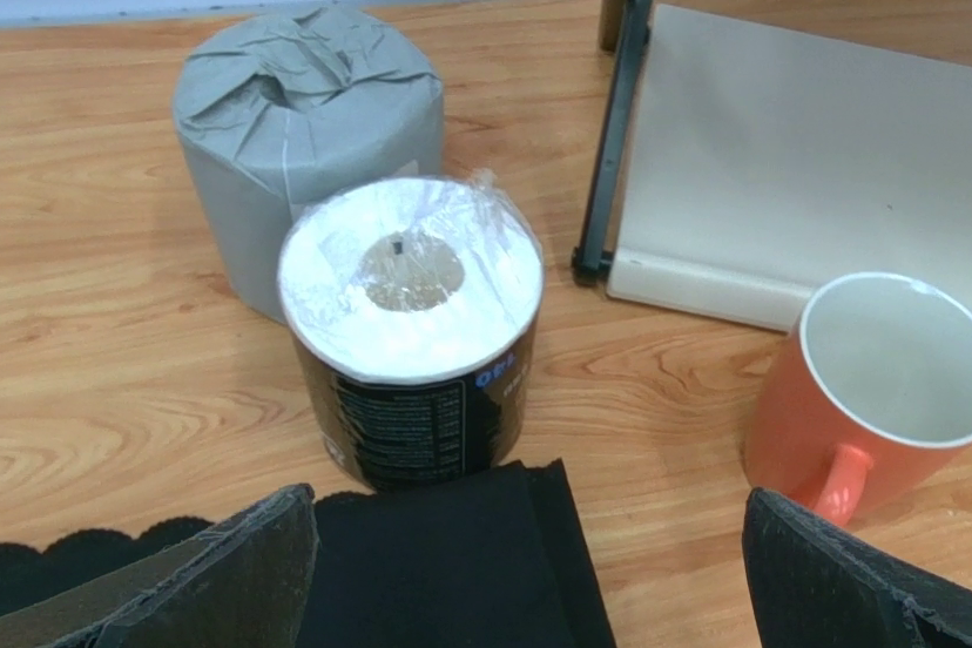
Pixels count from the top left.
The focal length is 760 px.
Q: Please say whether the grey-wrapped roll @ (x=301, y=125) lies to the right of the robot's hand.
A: No.
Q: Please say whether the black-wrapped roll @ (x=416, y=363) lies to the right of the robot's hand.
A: No.
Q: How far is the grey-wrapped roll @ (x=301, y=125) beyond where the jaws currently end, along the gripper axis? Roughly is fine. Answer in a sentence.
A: Along the gripper's pointing direction, the grey-wrapped roll @ (x=301, y=125) lies ahead of the fingertips by 21 centimetres.
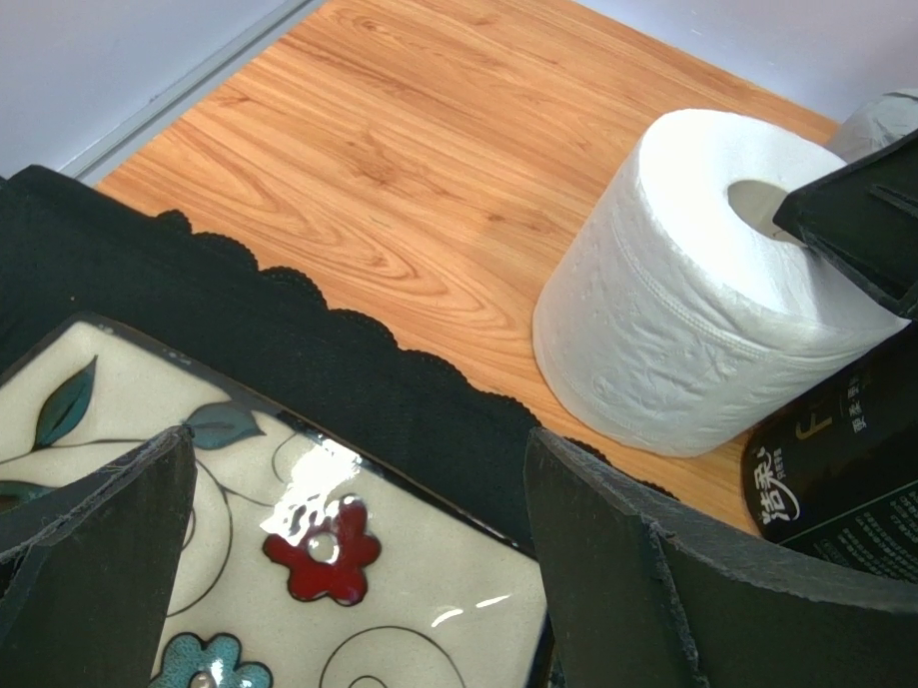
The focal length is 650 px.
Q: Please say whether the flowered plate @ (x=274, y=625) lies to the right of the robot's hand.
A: No.
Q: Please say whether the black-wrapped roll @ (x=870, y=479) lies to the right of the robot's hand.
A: Yes.
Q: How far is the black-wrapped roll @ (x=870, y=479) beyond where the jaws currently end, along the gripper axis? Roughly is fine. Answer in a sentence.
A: Along the gripper's pointing direction, the black-wrapped roll @ (x=870, y=479) lies ahead of the fingertips by 4 centimetres.
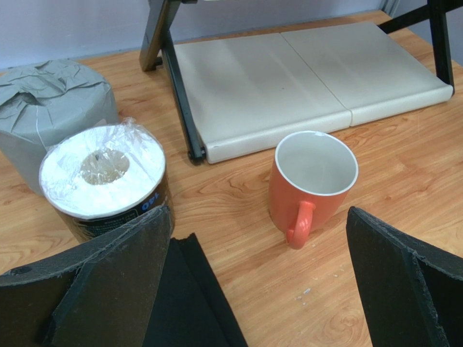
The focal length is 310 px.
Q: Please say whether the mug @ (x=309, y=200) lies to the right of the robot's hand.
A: Yes.
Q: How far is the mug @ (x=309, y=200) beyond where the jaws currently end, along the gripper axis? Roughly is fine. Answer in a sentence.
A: Along the gripper's pointing direction, the mug @ (x=309, y=200) lies ahead of the fingertips by 8 centimetres.
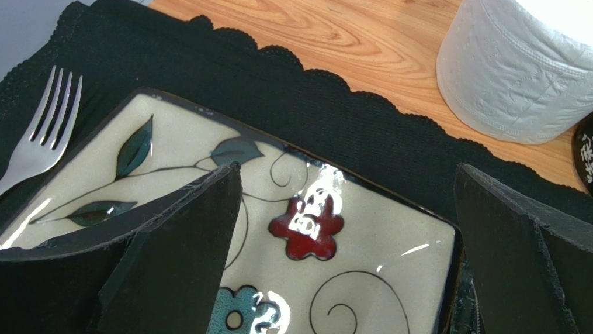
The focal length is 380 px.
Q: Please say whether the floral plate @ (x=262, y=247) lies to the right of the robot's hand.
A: No.
